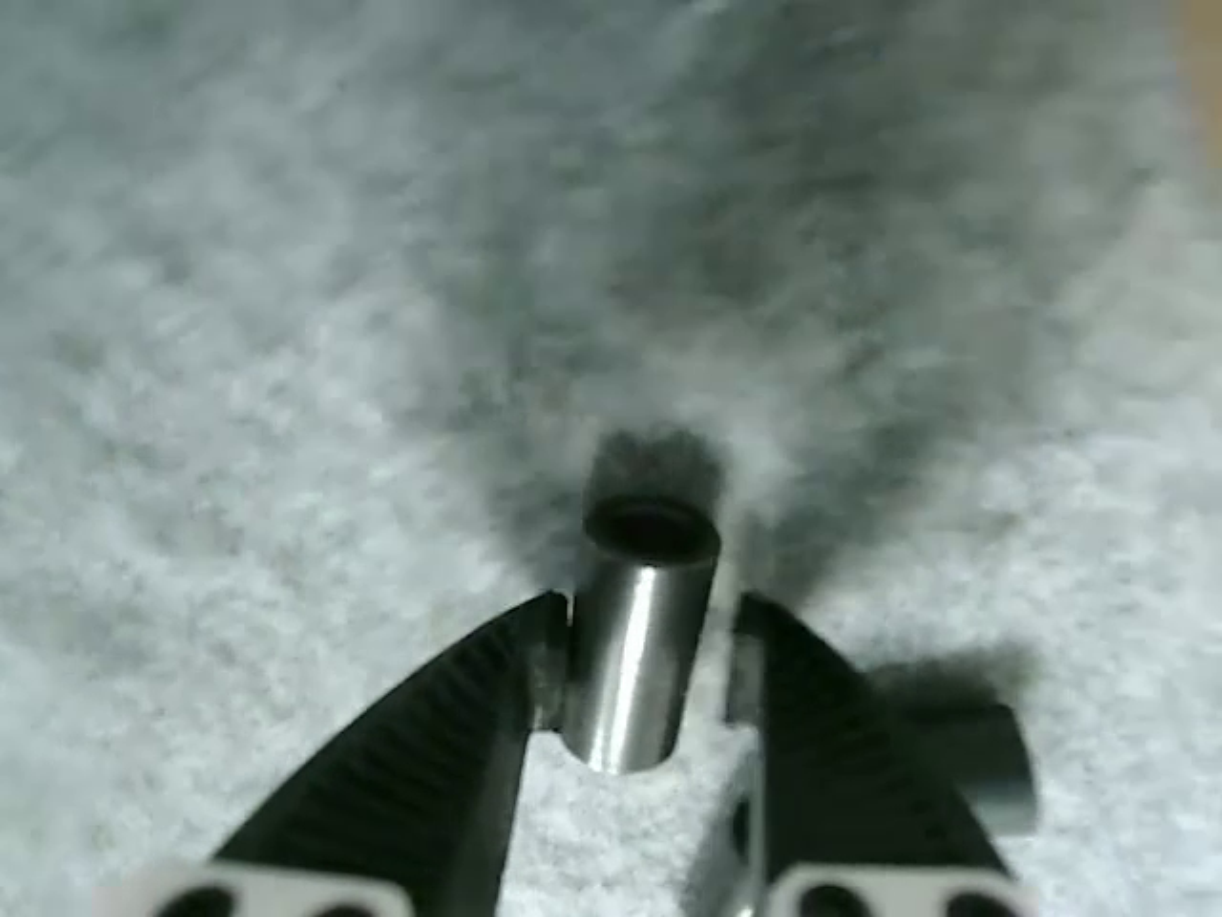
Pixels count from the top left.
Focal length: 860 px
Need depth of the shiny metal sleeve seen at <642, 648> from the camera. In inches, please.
4.1 inches.
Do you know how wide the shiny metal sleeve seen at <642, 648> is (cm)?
1.6 centimetres.
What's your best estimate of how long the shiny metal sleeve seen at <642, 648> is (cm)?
3.6 centimetres.
